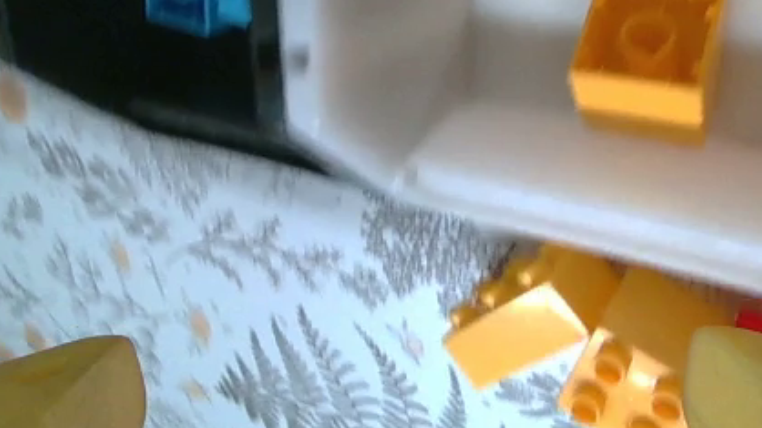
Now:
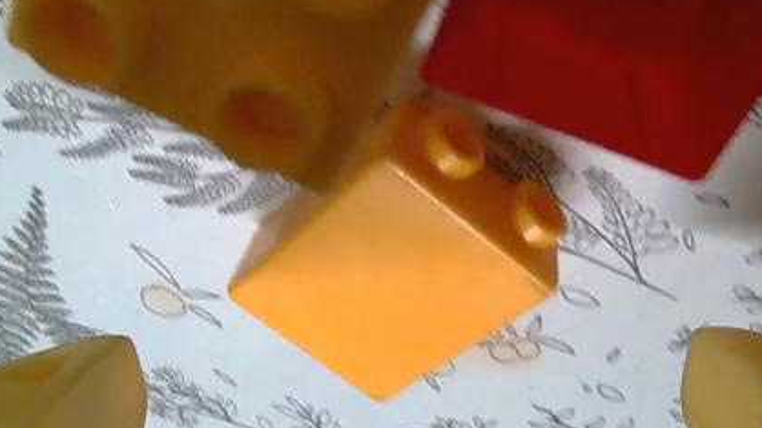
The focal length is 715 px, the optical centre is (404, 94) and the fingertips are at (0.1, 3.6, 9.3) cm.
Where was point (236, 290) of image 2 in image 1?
out of view
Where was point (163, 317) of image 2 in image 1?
out of view
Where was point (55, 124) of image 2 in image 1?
[519, 398]
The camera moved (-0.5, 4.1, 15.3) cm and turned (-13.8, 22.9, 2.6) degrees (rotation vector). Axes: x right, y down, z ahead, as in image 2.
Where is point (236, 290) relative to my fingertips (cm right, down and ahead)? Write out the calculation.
Same point in image 1: out of view, so can't triangulate
Depth by eye ~ 10.6 cm
Right of the camera = (x - centre x) * depth / focal length = (236 - 404) * 10.6 / 715 = -2.5 cm
Down from the camera = (y - centre y) * depth / focal length = (290 - 94) * 10.6 / 715 = 2.9 cm
From the fingertips = (right, down, depth) - fingertips = (-2.5, 2.9, 10.6) - (0.1, 3.6, 9.3) = (-2.6, -0.7, 1.3) cm
Between the fingers? maybe
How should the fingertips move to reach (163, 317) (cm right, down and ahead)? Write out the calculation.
Same point in image 1: out of view, so can't triangulate
Depth by eye ~ 13.5 cm
Right of the camera = (x - centre x) * depth / focal length = (163 - 404) * 13.5 / 715 = -4.6 cm
Down from the camera = (y - centre y) * depth / focal length = (317 - 94) * 13.5 / 715 = 4.2 cm
From the fingertips = (right, down, depth) - fingertips = (-4.6, 4.2, 13.5) - (0.1, 3.6, 9.3) = (-4.7, 0.6, 4.2) cm
Between the fingers? no
